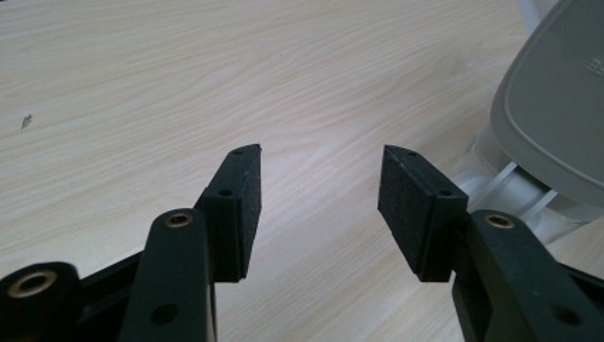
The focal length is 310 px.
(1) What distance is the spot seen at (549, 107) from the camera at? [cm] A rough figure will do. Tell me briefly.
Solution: Close to 12 cm.
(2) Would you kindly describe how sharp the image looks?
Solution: Slightly soft and grainy
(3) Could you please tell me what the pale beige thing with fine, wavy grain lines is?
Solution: A wood-grain surface
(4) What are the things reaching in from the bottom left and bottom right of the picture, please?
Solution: Black gripper fingers
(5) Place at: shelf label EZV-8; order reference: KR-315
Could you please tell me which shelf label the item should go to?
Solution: The item should go to shelf label EZV-8.
